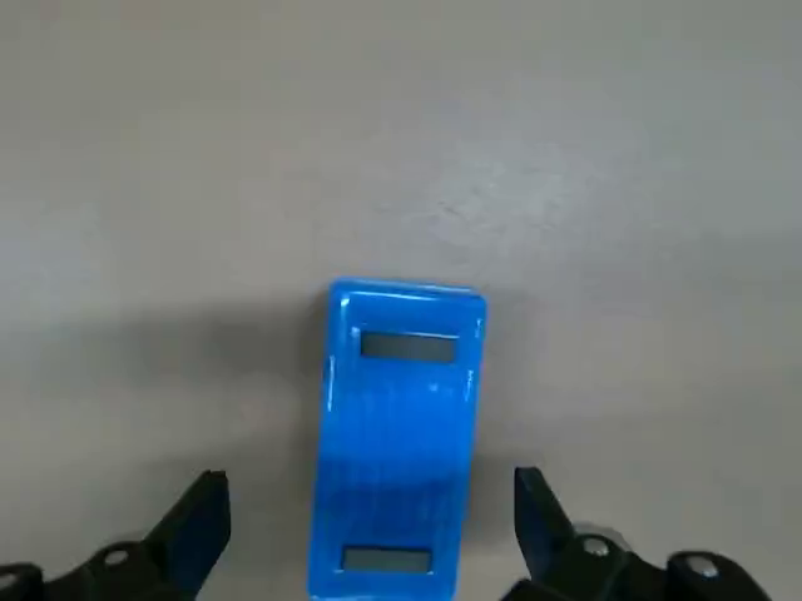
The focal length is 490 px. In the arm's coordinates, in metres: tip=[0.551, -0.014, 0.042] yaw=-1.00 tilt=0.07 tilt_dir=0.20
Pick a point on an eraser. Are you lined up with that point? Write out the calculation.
Eraser: at (401, 432)
Where the gripper would land: (376, 468)
Offset right in the image ≈ 0.008 m
Offset up in the image ≈ 0.011 m
Image right, in the arm's axes = (cos(yaw), sin(yaw)) = (cos(-1.00), sin(-1.00)) = (0.540, -0.841)
Image up, in the arm's axes = (-sin(yaw), cos(yaw)) = (0.841, 0.540)
Move = offset right × image right + offset up × image up = 0.008 × (0.540, -0.841) + 0.011 × (0.841, 0.540) = (0.014, -0.001) m
Target = tip + move = (0.551, -0.014) + (0.014, -0.001) = (0.565, -0.015) m
Length of the move = √(0.014² + (-0.001)²) = 0.014 m
Lined up (within 0.02 m)? 0.014 < 0.02, so yes
